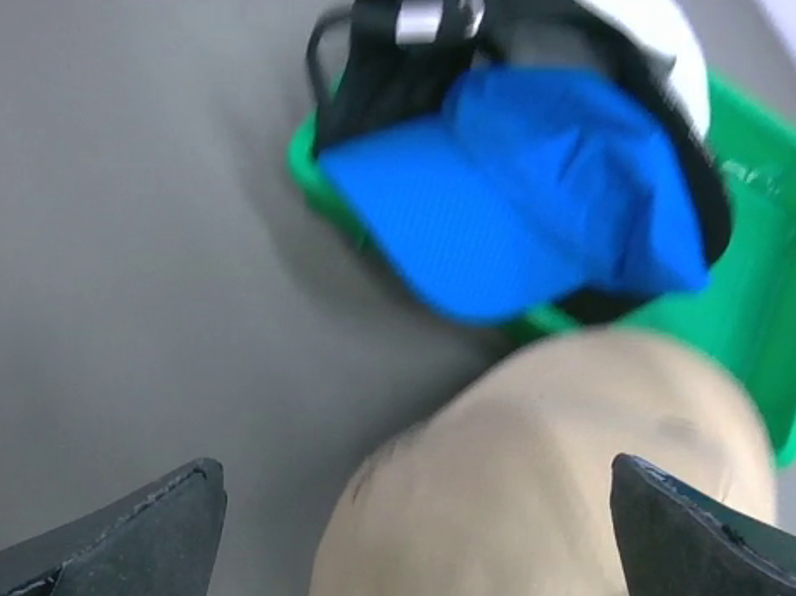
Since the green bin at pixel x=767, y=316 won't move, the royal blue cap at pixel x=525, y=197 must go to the right in the image to meet it.
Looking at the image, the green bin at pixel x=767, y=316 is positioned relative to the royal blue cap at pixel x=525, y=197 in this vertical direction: down.
